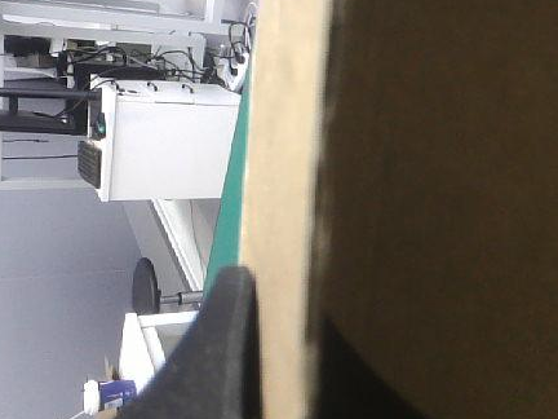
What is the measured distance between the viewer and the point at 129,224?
364.3 centimetres

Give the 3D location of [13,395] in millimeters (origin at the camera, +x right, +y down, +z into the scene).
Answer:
(-1075, 745, 2661)

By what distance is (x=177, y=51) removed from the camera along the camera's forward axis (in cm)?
270.2

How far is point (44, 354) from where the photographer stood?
2.84m

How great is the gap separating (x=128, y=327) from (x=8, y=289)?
1.10 m

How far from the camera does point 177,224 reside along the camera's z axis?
10.754 ft

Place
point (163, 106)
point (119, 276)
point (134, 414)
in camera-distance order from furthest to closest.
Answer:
1. point (119, 276)
2. point (163, 106)
3. point (134, 414)

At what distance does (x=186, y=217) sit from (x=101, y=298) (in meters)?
0.57

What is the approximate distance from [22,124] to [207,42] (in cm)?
84.3

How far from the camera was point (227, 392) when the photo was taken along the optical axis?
0.258ft

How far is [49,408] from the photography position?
2.67 metres

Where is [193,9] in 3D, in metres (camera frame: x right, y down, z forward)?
(-0.389, -0.904, 2.811)

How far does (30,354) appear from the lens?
2.82 m

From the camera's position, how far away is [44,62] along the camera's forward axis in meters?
2.69

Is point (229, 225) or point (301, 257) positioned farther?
point (229, 225)

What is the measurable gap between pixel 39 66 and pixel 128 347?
1.28 meters

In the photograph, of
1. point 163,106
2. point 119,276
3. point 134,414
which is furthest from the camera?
point 119,276

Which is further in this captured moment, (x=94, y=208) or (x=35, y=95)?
(x=94, y=208)

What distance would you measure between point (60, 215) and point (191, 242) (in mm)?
882

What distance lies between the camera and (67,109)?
2626mm

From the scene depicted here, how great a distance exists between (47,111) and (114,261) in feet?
3.30

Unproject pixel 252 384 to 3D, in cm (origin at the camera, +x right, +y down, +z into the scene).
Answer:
(-0.4, 2.5, 9.7)

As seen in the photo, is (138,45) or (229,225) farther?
(138,45)
